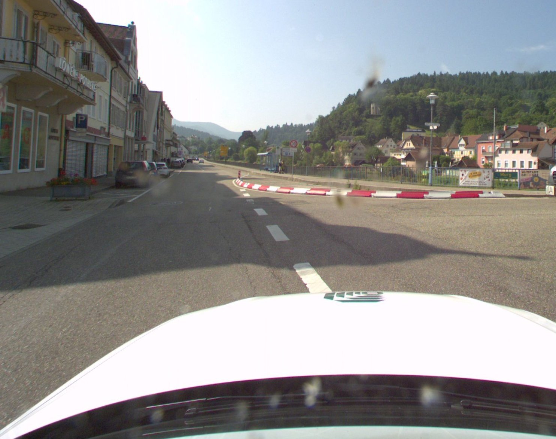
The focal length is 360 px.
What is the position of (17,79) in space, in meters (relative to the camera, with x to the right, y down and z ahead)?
(-8.74, -4.85, 13.80)

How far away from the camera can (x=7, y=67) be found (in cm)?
1221

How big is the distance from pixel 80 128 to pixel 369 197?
15.2 m

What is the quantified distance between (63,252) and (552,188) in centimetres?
1301

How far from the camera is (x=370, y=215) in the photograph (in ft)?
29.4

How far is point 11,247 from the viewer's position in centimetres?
740

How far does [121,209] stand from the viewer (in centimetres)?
1183

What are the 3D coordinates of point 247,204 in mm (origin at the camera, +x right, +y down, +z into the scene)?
(-872, -541, 12346)

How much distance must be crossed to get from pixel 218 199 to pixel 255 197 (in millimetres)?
1413

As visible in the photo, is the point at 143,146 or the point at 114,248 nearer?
the point at 114,248

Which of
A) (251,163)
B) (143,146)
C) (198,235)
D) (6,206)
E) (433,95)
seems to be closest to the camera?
(198,235)

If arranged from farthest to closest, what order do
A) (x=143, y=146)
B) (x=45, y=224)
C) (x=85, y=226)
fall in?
(x=143, y=146) > (x=45, y=224) > (x=85, y=226)

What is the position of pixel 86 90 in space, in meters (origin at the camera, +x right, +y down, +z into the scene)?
(-8.91, -6.19, 18.63)

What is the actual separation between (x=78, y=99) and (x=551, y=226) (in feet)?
63.3

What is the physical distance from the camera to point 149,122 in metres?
57.4

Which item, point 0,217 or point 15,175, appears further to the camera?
point 15,175

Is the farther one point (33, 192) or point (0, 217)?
point (33, 192)

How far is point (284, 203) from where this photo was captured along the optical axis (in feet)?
40.0

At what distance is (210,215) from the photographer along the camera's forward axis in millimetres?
9836

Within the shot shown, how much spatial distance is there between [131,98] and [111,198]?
28.4m

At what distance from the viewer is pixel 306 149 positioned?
34.2 meters

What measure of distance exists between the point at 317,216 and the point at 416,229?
8.79 ft

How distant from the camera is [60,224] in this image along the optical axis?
31.4 feet
